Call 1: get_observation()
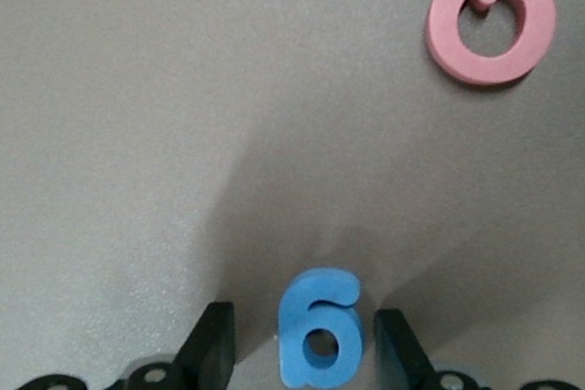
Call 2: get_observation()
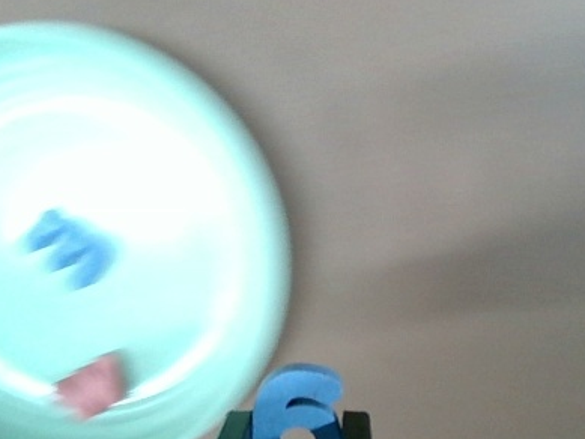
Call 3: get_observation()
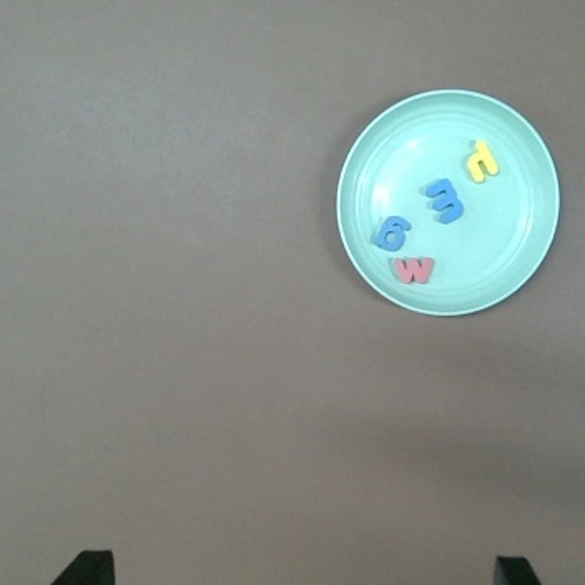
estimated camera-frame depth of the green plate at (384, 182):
59.4 centimetres.
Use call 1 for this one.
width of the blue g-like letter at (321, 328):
2.4 centimetres.
